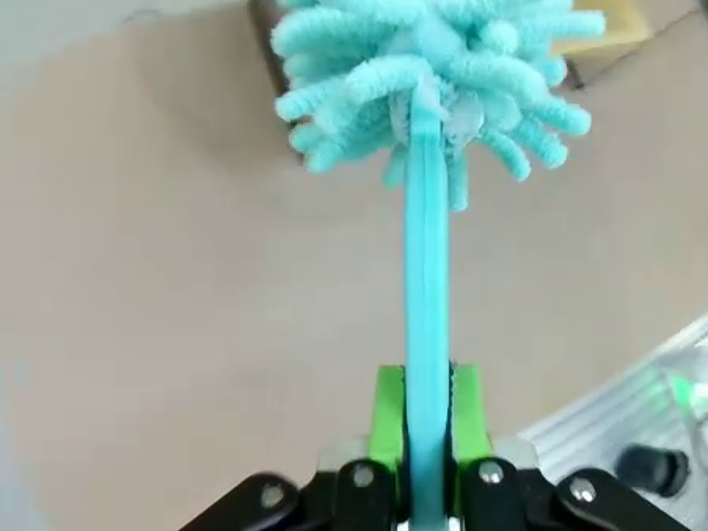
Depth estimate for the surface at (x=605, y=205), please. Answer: ~710 mm
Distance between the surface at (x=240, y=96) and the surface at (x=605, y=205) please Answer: ~486 mm
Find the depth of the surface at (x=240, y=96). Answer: ~608 mm
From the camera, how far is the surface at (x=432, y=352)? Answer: ~125 mm
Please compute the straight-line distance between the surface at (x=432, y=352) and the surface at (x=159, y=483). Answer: ~513 mm
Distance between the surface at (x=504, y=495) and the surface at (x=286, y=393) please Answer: ~502 mm
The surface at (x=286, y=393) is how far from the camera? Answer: ~583 mm
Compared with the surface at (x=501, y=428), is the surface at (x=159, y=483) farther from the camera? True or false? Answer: false
